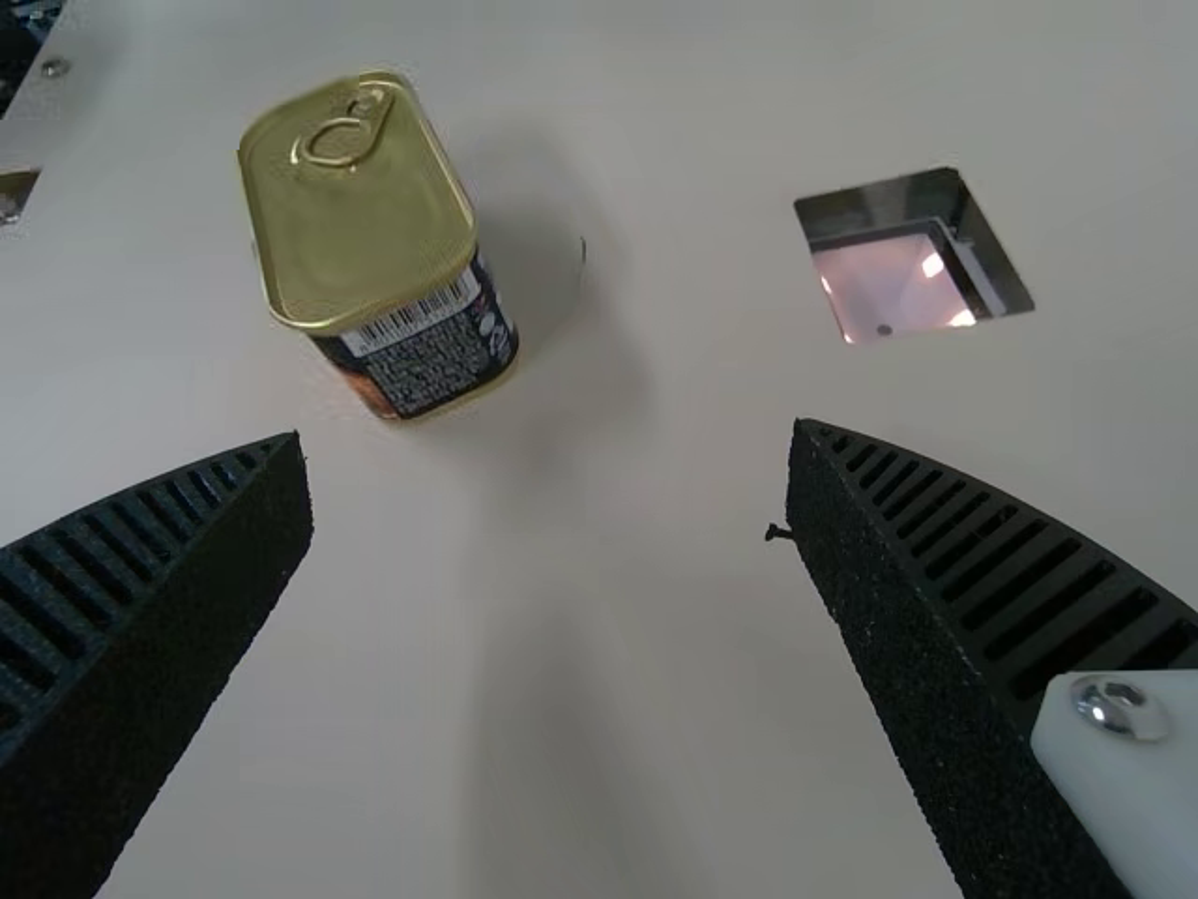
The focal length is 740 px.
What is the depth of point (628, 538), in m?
0.175
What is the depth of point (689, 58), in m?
0.272
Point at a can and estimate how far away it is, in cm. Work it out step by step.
Pixel: (371, 263)
Edge pixels: (265, 289), (475, 215)
Size in pixels = sqrt((475 - 265)**2 + (289 - 215)**2) = 223 px
True size ~ 5.7 cm
Distance from the camera = focal length * true size / size in pixels = 740 * 5.7 / 223 = 18.9 cm
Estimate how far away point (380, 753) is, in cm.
16.6
